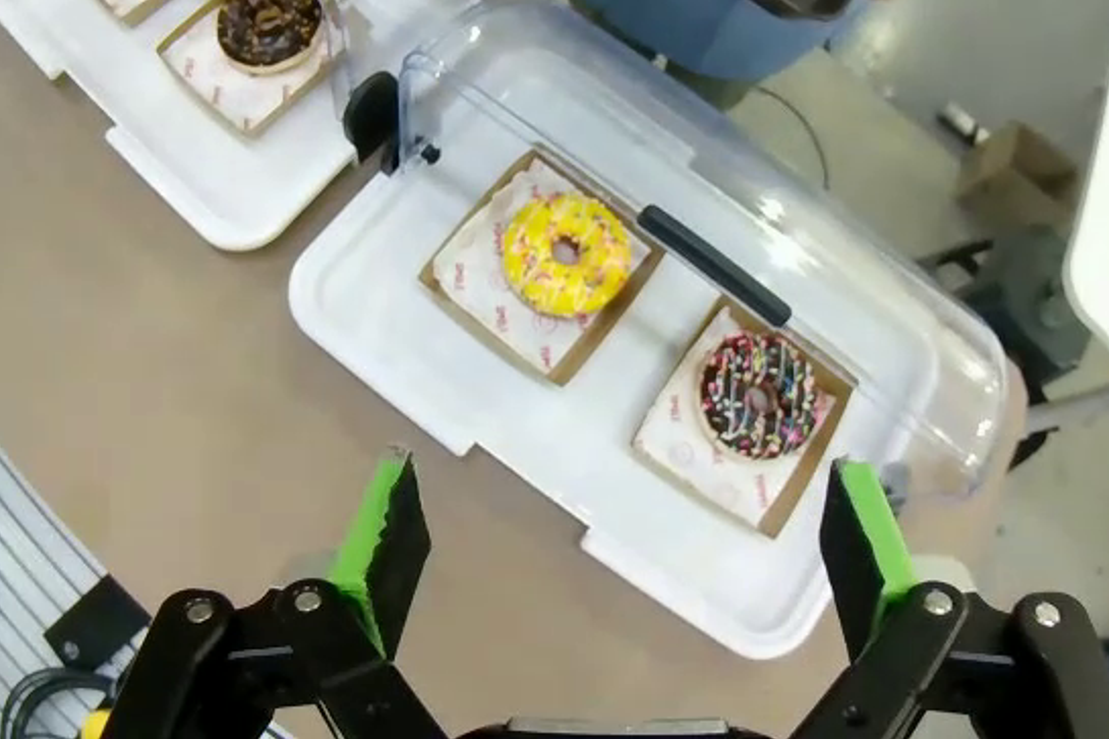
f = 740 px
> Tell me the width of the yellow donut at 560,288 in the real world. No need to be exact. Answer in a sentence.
I'd say 91 millimeters.
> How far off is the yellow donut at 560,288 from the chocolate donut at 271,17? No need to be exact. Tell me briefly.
337 millimeters or so.
